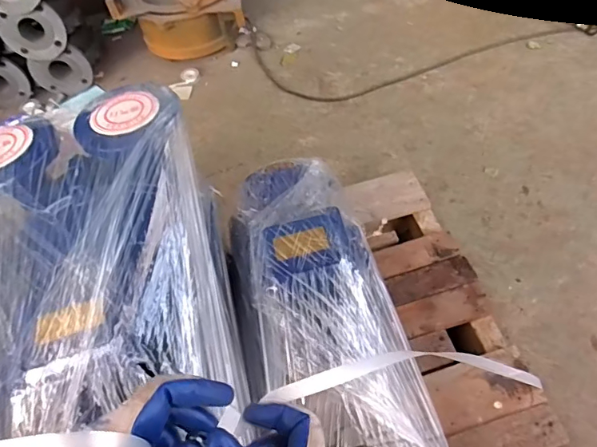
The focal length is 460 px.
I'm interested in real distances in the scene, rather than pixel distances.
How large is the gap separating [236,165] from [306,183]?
0.577 meters

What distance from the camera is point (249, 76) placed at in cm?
154.6

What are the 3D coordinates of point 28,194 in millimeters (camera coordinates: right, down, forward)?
(-358, -39, 634)

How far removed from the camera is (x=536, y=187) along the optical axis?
111.4 centimetres

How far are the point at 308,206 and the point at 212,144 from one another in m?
0.731

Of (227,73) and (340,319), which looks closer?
(340,319)

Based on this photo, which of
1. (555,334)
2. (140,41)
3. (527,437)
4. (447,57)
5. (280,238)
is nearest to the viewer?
(280,238)

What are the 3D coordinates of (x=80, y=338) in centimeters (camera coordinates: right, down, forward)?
(-22.6, 11.9, 49.3)

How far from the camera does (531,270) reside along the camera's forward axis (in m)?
0.970

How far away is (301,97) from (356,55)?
0.954 ft

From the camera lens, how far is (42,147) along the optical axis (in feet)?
2.228

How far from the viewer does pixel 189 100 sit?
1504 millimetres

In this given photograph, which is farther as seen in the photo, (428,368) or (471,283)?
(471,283)

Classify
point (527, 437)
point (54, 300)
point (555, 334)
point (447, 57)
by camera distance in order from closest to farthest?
point (54, 300), point (527, 437), point (555, 334), point (447, 57)

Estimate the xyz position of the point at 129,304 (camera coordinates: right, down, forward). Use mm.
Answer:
(-183, 88, 512)

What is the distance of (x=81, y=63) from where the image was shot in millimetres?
1542

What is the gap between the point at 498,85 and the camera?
138.8cm

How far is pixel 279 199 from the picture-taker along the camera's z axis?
69.8 cm

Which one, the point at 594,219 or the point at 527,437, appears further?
the point at 594,219

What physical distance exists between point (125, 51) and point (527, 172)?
57.17 inches

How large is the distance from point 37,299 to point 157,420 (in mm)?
272

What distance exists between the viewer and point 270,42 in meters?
1.659

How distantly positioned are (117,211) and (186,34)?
1145 mm
